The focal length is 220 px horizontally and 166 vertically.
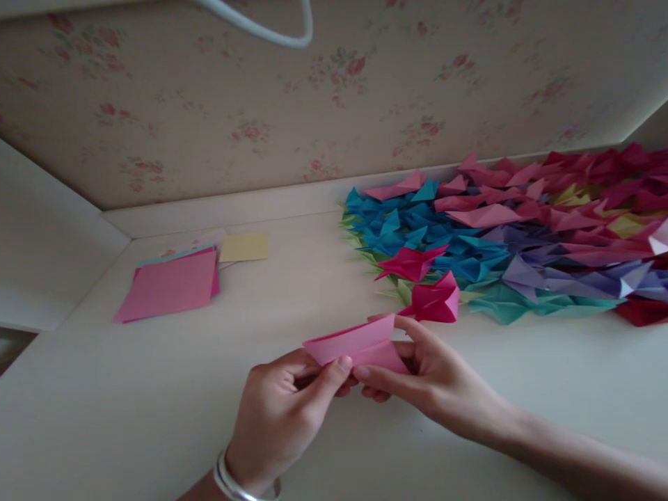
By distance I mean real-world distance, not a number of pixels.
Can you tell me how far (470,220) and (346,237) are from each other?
0.209 metres

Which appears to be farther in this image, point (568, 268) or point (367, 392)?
point (568, 268)

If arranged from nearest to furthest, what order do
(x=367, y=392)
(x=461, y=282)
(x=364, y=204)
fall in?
(x=367, y=392), (x=461, y=282), (x=364, y=204)

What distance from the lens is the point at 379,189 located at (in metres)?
0.441

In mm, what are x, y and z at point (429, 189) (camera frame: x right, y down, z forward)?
(184, -155, 423)

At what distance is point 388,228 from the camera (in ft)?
1.263

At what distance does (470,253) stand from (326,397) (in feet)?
0.987

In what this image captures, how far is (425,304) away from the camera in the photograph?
0.278 metres

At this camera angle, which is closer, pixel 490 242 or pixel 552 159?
pixel 490 242

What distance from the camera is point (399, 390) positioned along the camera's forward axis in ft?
0.585

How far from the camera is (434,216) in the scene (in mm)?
403

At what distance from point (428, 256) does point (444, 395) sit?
200mm

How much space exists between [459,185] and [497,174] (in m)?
0.082

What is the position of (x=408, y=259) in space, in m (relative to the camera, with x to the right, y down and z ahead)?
(0.107, 0.017, 0.317)

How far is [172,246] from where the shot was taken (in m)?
0.491

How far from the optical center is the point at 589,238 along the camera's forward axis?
321mm

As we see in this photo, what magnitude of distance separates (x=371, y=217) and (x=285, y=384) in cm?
35.3

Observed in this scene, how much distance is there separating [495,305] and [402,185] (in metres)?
0.302

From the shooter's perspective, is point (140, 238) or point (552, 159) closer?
point (552, 159)

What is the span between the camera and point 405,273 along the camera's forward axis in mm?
313

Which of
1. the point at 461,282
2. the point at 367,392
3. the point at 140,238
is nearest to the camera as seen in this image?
the point at 367,392

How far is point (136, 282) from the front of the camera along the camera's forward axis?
1.280 feet

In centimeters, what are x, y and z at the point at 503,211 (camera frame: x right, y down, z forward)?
(25.9, -8.0, 34.1)
